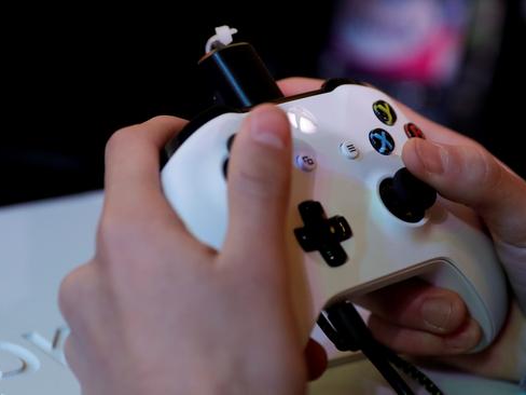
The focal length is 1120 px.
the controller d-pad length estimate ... 0.025 m
